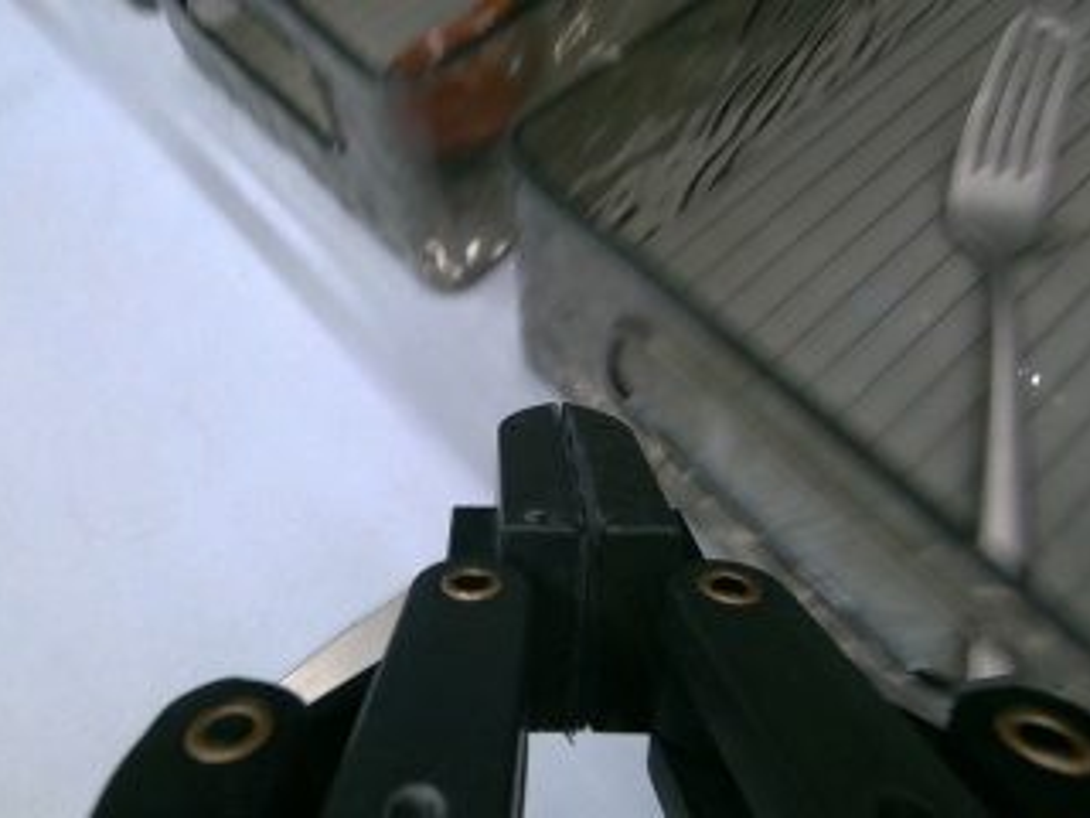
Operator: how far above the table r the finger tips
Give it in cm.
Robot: 6.9 cm
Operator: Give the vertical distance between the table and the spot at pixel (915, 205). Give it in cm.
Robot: 0.0 cm
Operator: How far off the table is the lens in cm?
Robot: 17.6 cm
